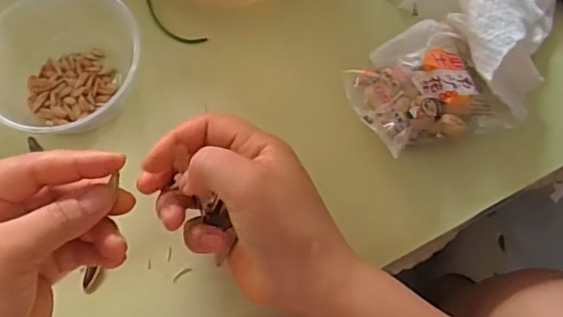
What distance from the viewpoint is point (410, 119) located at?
34.3 centimetres

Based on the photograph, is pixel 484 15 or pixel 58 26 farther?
pixel 58 26

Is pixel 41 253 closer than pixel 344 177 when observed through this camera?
Yes

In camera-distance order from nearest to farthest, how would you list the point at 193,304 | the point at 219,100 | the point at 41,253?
1. the point at 41,253
2. the point at 193,304
3. the point at 219,100

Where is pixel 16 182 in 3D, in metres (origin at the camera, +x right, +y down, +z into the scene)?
(-0.132, 0.011, 0.276)

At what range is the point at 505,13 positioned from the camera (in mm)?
352

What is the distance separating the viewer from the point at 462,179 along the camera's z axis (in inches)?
14.16

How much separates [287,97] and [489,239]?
1.833 ft

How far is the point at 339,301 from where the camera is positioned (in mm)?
267

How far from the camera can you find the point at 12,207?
0.278 metres

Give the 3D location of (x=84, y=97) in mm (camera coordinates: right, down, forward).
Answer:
(-139, -44, 388)

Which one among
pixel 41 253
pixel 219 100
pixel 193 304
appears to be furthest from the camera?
pixel 219 100

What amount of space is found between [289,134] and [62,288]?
0.175 meters

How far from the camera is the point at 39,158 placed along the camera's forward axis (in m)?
0.282

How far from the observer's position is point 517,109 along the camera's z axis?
0.373 m

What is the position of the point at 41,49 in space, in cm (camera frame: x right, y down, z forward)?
(-17.7, -8.1, 40.1)

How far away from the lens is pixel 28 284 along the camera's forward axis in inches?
10.39

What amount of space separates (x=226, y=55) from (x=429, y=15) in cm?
15.1

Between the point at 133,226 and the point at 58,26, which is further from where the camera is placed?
the point at 58,26

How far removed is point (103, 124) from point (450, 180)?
0.241 meters

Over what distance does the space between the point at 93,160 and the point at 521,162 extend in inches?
10.27

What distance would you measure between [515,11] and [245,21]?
19.0 cm

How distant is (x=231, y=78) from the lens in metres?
0.397
